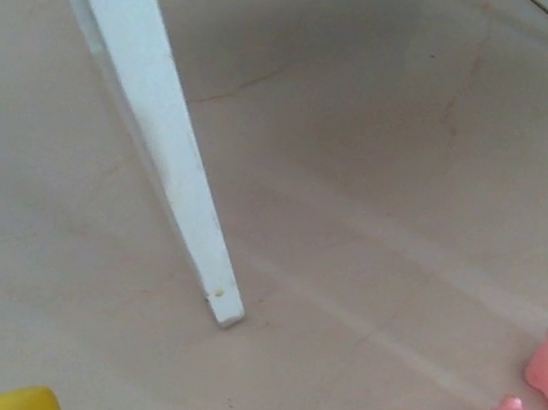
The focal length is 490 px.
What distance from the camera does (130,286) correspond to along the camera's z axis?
0.220 metres

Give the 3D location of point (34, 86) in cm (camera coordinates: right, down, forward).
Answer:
(-14.1, -7.0, 29.6)

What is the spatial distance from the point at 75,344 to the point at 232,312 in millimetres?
70

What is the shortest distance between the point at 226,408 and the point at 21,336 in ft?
0.307

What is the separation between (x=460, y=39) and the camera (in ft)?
1.020

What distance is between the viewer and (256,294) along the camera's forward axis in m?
0.216

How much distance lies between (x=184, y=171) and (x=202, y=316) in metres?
0.102

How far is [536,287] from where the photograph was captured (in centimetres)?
21.3

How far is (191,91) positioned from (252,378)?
171 millimetres

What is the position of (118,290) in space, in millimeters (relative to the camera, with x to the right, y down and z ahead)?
(-69, 38, 219)

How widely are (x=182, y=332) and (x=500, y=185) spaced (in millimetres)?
172

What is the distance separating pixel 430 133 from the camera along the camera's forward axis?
266 millimetres

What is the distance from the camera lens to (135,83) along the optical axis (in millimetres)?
105

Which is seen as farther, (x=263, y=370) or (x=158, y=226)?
(x=158, y=226)

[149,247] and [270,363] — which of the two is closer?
[270,363]

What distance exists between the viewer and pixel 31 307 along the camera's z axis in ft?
0.708

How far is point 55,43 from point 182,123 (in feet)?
0.801

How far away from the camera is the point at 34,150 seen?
10.51 inches

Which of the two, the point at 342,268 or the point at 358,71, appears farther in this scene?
the point at 358,71

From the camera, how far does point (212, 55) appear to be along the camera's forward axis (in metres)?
0.307

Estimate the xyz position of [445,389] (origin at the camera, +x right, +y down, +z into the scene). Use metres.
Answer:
(0.069, 0.074, 0.189)

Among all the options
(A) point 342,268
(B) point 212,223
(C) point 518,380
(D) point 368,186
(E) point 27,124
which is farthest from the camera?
(E) point 27,124

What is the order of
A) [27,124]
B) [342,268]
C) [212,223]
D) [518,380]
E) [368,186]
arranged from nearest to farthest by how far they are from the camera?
[212,223] → [518,380] → [342,268] → [368,186] → [27,124]
